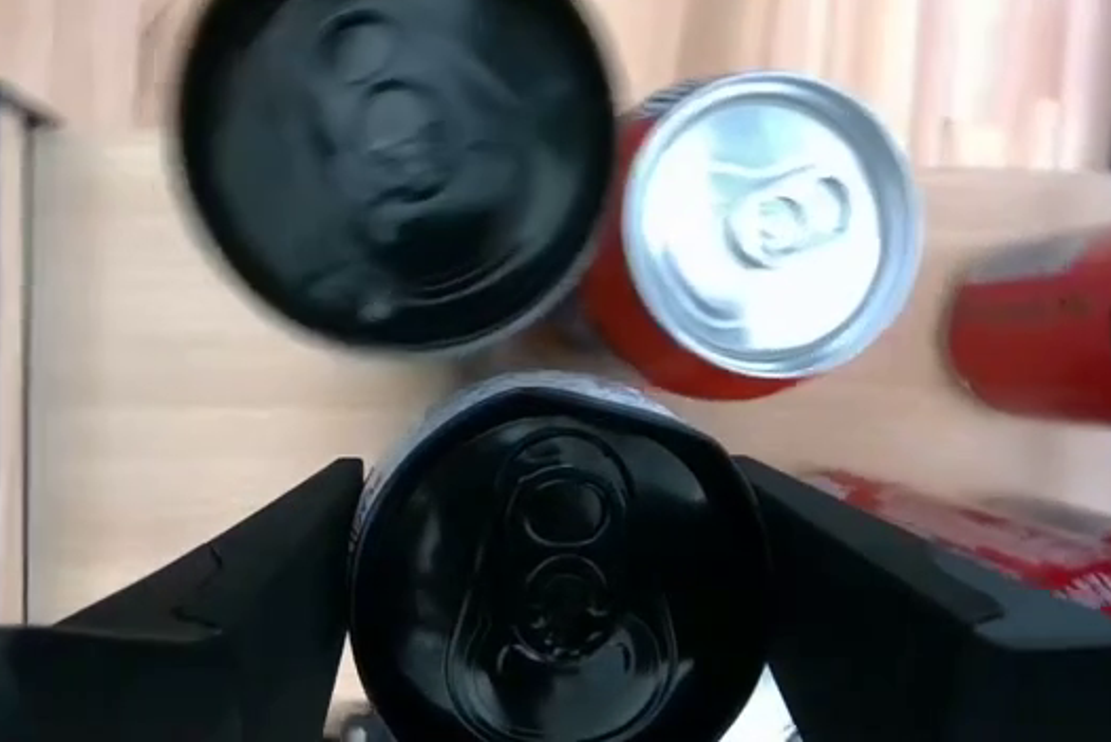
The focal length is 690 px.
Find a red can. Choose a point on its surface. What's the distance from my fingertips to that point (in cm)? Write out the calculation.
Where the fingertips would meet: at (553, 483), depth ≈ 10.9 cm
Red can: at (1057, 326), depth ≈ 20.5 cm
Forward = object depth − fingertip depth = 20.5 − 10.9 = 9.6 cm
Right of the fingertips ≈ 16.2 cm
Down from the fingertips ≈ -3.1 cm
Total distance = √(forward² + right² + down²) = √(9.6² + 16.2² + (-3.1)²) = 19.1 cm
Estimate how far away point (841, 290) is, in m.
0.12
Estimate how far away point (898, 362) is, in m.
0.25
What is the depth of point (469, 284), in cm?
8.6
